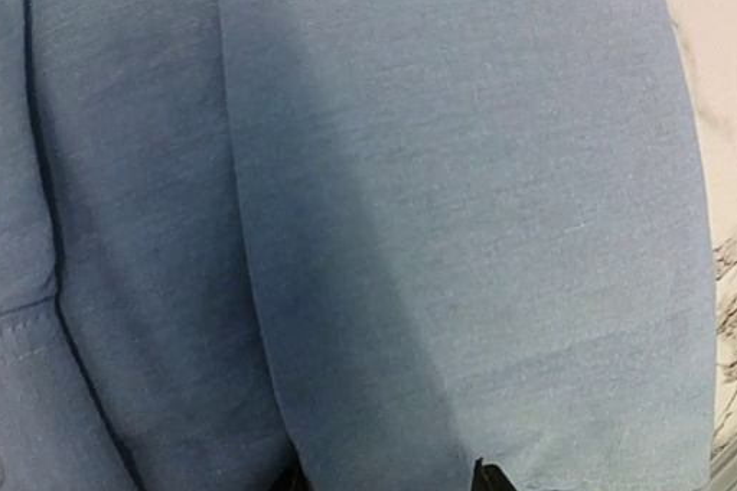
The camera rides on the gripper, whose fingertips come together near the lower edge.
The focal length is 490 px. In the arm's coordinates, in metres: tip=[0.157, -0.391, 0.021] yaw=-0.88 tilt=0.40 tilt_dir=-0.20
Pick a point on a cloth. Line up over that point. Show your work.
Cloth: at (315, 168)
Where the gripper would land: (391, 488)
Gap right in the image ≈ -0.012 m
Gap up in the image ≈ 0.066 m
Image right, in the arm's axes = (cos(yaw), sin(yaw)) = (cos(-0.88), sin(-0.88)) = (0.637, -0.771)
Image up, in the arm's axes = (-sin(yaw), cos(yaw)) = (0.771, 0.637)
Move = gap right × image right + gap up × image up = -0.012 × (0.637, -0.771) + 0.066 × (0.771, 0.637) = (0.043, 0.051) m
Goal = tip + move = (0.157, -0.391) + (0.043, 0.051) = (0.200, -0.340) m
Distance to move = √(0.043² + 0.051²) = 0.067 m
Lined up already (within 0.02 m)? 0.067 ≥ 0.02, so no
